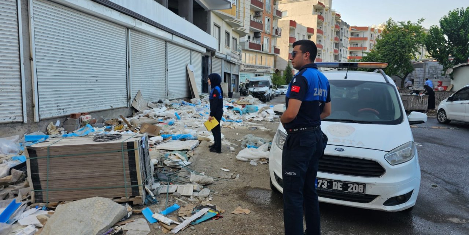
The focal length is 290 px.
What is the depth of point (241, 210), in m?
3.783
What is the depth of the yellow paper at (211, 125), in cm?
634.0
